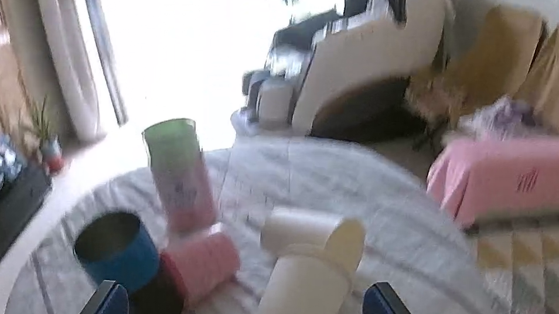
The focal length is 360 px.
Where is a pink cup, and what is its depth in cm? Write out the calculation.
Pixel: (199, 263)
Opposite edges: (189, 238), (217, 286)
Size in pixels = sqrt((217 - 189)^2 + (286 - 238)^2) = 56 px
Real size ≈ 5.3 cm
Depth = focal length * real size / size in pixels = 360 * 5.3 / 56 = 34.1 cm
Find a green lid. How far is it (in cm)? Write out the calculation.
Pixel: (173, 144)
Opposite edges: (149, 150), (197, 139)
Size in pixels = sqrt((197 - 149)^2 + (150 - 139)^2) = 49 px
Real size ≈ 5.5 cm
Depth = focal length * real size / size in pixels = 360 * 5.5 / 49 = 40.4 cm
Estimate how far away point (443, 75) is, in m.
1.771
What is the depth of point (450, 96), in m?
1.546
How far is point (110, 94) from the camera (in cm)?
276.5
